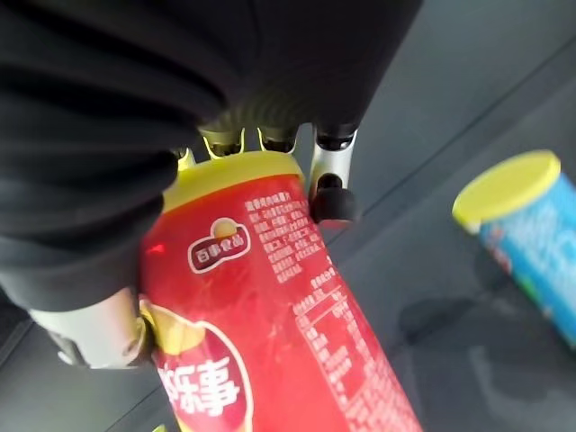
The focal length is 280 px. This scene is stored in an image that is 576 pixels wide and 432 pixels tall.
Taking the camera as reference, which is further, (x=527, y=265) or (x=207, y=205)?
(x=527, y=265)

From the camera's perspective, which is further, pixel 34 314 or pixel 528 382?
pixel 528 382

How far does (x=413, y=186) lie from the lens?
14.59 inches

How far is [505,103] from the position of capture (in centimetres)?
32.0

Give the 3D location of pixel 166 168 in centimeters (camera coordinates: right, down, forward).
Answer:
(-2.3, -1.3, 6.1)

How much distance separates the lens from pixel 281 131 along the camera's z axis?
0.116 meters

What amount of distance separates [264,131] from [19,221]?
89 millimetres

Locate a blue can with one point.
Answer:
(531, 235)

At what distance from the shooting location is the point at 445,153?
0.349 m

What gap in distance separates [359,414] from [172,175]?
0.085 metres

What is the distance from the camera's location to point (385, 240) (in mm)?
402

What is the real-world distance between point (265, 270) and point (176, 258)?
27 millimetres

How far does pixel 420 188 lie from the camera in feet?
1.211

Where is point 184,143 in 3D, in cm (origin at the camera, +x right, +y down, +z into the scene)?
(-2.0, -1.9, 6.2)

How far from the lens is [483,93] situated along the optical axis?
321mm

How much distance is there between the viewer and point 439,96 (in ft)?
1.090

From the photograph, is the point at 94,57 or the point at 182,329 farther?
the point at 182,329
